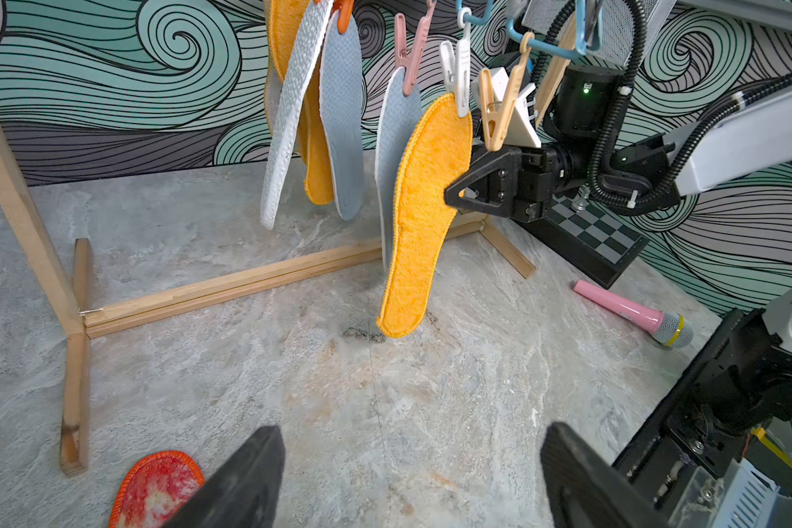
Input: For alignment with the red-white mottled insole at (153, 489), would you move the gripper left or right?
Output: left
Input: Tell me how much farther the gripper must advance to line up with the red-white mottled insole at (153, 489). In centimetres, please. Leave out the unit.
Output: 9.7
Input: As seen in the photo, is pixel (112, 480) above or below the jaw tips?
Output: Below.
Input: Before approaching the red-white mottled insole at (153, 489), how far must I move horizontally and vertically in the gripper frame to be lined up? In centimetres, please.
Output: left 21.6 / down 20.1
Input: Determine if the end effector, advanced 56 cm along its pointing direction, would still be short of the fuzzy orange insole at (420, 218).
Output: No.
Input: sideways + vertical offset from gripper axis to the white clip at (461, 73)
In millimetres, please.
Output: right 44 / up 90
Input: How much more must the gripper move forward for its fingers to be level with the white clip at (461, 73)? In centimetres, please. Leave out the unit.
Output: 25.3
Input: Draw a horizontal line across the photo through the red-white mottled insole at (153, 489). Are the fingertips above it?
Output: Yes.
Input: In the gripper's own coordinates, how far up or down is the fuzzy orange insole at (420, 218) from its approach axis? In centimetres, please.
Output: down 2.8
